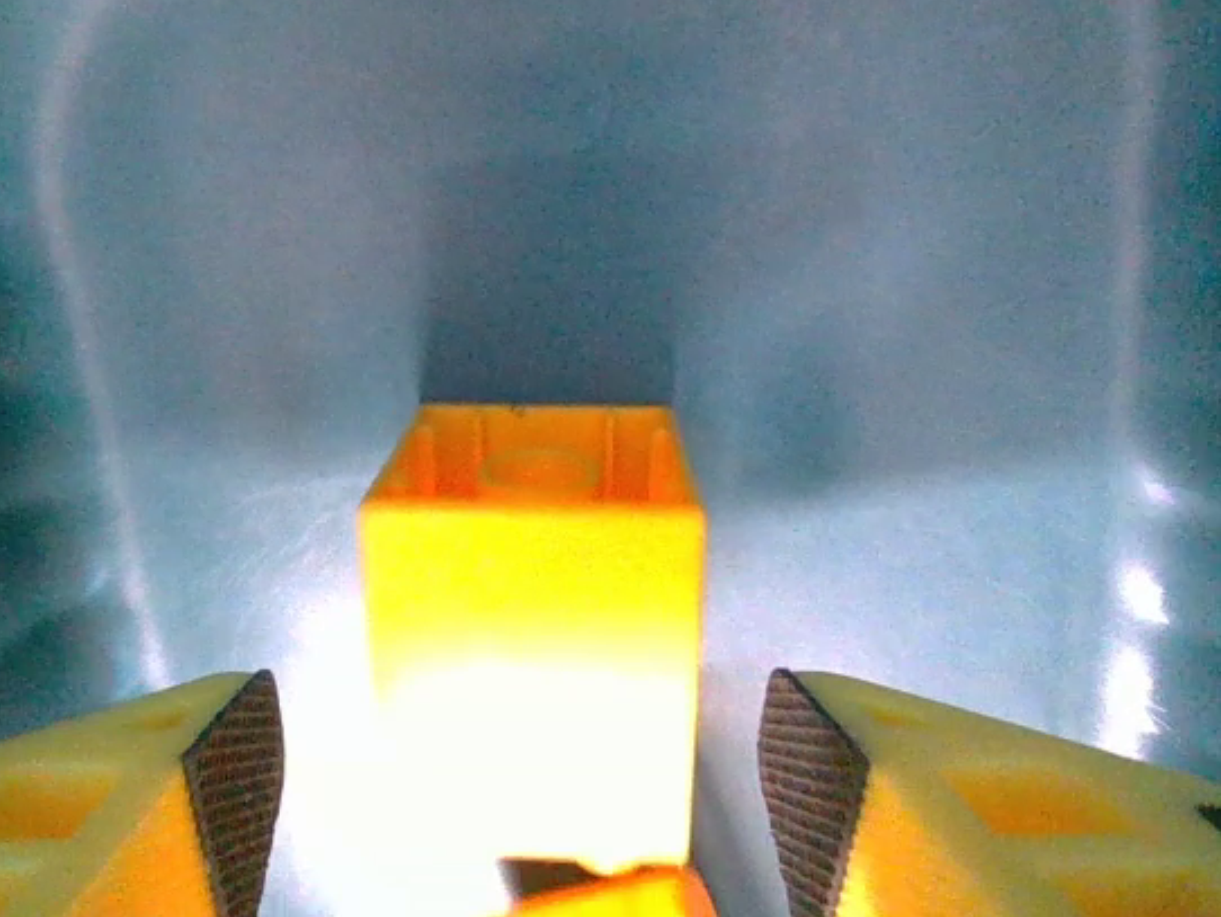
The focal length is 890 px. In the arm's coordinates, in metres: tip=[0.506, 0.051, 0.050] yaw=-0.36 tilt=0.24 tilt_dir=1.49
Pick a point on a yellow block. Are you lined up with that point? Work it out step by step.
Yellow block: pixel (532, 537)
Going straight down, the gripper lands at: (521, 715)
Offset right in the picture: about 0.001 m
Offset up in the picture: about 0.022 m
Picture right, in the arm's axes = (cos(yaw), sin(yaw)) = (cos(-0.36), sin(-0.36)) = (0.936, -0.352)
Picture up, in the arm's axes = (-sin(yaw), cos(yaw)) = (0.352, 0.936)
Move = offset right * picture right + offset up * picture up = 0.001 * (0.936, -0.352) + 0.022 * (0.352, 0.936) = (0.009, 0.020) m
New position = tip + move = (0.506, 0.051) + (0.009, 0.020) = (0.515, 0.071) m
Distance to move = sqrt(0.009^2 + 0.020^2) = 0.022 m
Lined up (within 0.02 m)? 0.022 >= 0.02, so no
